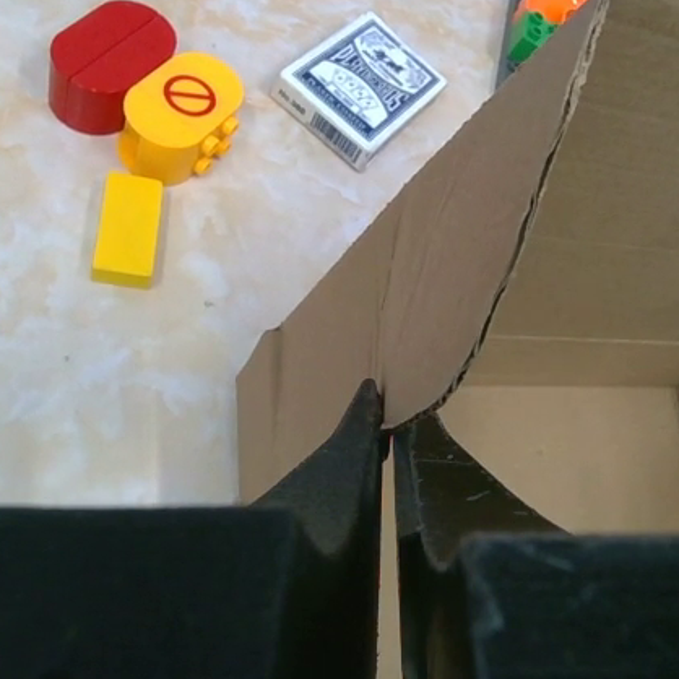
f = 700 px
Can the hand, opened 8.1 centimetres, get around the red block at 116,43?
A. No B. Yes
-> B.
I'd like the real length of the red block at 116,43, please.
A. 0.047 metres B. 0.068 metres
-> B.
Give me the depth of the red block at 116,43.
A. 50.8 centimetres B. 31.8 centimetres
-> B.
